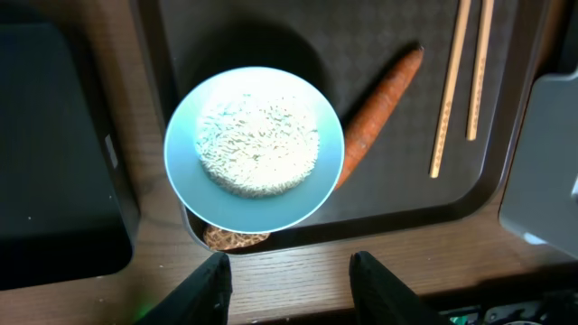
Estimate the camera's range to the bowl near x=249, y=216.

approximately 22.7 centimetres

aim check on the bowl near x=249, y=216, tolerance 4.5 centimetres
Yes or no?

no

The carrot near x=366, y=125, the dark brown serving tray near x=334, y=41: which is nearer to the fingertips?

the carrot

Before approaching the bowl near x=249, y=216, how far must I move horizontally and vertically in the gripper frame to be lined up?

left by 3.1 centimetres, down by 6.5 centimetres

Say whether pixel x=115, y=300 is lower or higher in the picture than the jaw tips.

lower

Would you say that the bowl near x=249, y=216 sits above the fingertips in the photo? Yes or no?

yes

